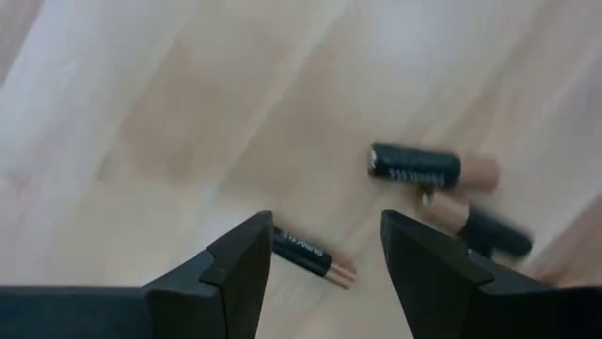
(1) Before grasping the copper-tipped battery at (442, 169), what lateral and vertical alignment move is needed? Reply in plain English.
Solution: To line the gripper up with the copper-tipped battery at (442, 169), it should move 4.4 centimeters right and 1.6 centimeters up.
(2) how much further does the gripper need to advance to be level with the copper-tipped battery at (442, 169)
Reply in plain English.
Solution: The forward offset of the copper-tipped battery at (442, 169) from the gripper's fingertips along the gripper's pointing direction is 1.5 centimeters.
